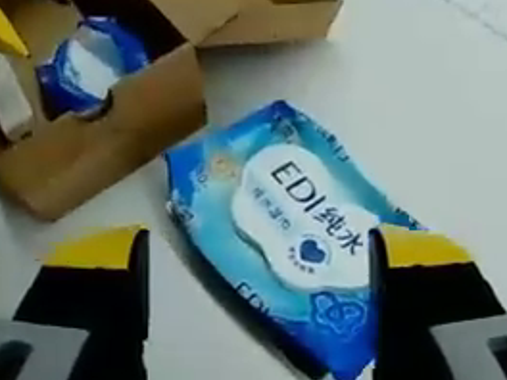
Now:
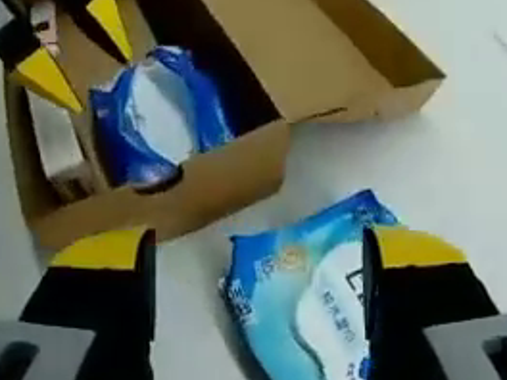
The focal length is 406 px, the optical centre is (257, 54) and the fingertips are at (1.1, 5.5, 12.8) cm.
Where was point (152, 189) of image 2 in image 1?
[90, 117]
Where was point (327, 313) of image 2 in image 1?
[260, 206]
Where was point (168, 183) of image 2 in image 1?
[102, 111]
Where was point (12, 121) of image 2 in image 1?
out of view
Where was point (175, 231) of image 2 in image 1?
[121, 166]
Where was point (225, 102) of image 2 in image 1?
[147, 49]
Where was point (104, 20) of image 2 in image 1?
out of view
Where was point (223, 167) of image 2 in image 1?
[146, 91]
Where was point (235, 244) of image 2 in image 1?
[168, 160]
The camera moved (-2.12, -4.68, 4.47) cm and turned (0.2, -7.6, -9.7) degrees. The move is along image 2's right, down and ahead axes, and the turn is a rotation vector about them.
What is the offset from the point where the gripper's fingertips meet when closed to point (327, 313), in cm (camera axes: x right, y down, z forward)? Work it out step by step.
Match in image 1: (260, 206)
Lens distortion: too large to triangulate
Depth ≈ 18.5 cm
Right of the camera ≈ 3.8 cm
Down from the camera ≈ 14.1 cm
From the fingertips = (right, down, depth) - fingertips = (3.8, 14.1, 18.5) - (1.1, 5.5, 12.8) = (2.7, 8.6, 5.7) cm
Is that point where the fingertips would close? no
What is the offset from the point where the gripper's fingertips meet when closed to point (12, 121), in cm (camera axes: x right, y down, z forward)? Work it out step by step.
Match in image 1: out of view, so can't triangulate
Depth ≈ 22.3 cm
Right of the camera ≈ -15.6 cm
Down from the camera ≈ 4.3 cm
From the fingertips = (right, down, depth) - fingertips = (-15.6, 4.3, 22.3) - (1.1, 5.5, 12.8) = (-16.7, -1.2, 9.5) cm
Is that point where the fingertips would close? no
